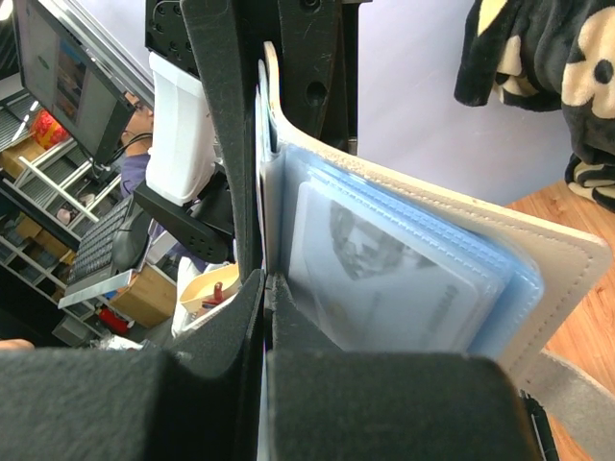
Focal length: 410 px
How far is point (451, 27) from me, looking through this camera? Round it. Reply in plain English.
It's 56 cm away.
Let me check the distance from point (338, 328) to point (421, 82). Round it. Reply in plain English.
About 56 cm, straight-line.
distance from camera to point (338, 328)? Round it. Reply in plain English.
I'd estimate 12 cm.
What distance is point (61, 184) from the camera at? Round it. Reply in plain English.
386 cm.
